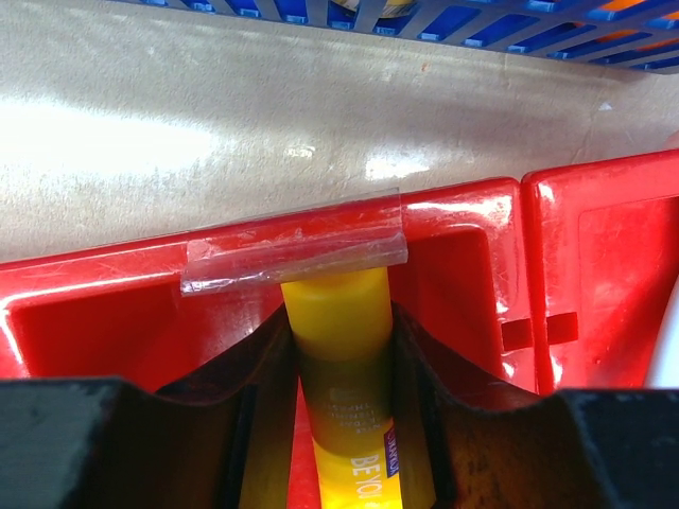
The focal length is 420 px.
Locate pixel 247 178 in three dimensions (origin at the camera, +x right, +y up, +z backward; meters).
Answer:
(-0.039, 0.032, -0.160)

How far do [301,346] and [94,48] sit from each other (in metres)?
0.13

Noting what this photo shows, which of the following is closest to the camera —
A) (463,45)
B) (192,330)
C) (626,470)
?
(626,470)

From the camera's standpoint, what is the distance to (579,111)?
0.16 meters

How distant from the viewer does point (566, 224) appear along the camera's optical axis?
91 millimetres

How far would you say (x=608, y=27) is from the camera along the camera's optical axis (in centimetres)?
10.5

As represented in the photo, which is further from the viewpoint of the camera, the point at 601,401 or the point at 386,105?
the point at 386,105

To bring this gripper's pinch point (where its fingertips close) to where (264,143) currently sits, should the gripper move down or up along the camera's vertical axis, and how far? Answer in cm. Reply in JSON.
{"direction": "up", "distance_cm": 6.2}

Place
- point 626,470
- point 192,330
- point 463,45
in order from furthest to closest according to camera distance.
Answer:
point 192,330 > point 463,45 > point 626,470

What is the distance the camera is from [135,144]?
6.13 inches

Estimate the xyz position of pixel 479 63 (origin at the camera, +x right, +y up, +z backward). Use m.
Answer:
(0.049, 0.074, -0.155)

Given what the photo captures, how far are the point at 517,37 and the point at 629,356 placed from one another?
0.14 m

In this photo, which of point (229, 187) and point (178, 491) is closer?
point (178, 491)

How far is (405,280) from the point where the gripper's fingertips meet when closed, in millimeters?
25

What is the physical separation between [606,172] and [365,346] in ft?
0.23

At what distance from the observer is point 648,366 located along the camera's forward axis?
0.17m

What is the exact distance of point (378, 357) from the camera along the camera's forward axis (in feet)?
0.37

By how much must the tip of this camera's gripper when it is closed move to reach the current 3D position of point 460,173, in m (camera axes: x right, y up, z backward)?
(0.046, 0.052, -0.014)

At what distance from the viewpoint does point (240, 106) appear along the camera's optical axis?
15.5 cm

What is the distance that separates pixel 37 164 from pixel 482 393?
0.571ft

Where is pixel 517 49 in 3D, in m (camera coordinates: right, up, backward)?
(0.058, 0.073, -0.142)

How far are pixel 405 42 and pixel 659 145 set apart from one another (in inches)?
4.31

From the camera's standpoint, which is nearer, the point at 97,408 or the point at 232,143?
the point at 97,408

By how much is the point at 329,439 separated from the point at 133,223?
11.1 cm

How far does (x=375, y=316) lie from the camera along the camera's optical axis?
0.11 meters

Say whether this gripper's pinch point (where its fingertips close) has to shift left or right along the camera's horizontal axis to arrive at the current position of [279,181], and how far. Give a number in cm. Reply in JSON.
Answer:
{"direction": "left", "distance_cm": 2.5}

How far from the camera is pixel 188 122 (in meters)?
0.15
